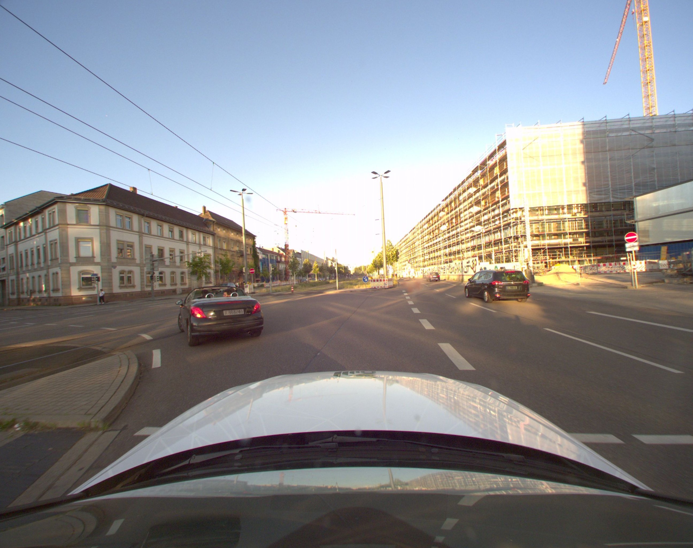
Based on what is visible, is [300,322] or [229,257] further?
[229,257]

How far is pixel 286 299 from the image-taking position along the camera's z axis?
19285 mm

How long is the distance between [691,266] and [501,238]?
26880mm

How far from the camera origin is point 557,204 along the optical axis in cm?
3771

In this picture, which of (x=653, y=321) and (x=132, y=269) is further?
(x=132, y=269)

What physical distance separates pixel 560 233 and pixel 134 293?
62.1m

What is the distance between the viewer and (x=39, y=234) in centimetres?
3395

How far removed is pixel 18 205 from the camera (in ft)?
139

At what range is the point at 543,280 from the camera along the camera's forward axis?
2387 cm

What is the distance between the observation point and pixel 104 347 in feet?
20.9

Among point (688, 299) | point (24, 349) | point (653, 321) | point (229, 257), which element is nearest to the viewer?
point (24, 349)

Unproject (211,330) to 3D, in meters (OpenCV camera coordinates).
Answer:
(-3.09, 1.26, 5.70)

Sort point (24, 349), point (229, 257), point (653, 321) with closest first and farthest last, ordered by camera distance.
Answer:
point (24, 349), point (653, 321), point (229, 257)

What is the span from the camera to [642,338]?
5600mm

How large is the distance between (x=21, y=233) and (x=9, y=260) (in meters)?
6.49

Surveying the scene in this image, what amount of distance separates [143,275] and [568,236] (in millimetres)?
62534

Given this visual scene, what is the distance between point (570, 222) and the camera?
1520 inches

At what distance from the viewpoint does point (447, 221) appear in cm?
6746

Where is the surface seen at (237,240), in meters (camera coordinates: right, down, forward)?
(-28.83, -8.01, 65.47)

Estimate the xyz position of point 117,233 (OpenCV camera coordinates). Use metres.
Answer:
(-30.17, -5.00, 33.46)

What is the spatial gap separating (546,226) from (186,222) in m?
66.5

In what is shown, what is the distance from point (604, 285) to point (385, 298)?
14.2 m

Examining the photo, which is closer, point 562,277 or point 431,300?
point 431,300
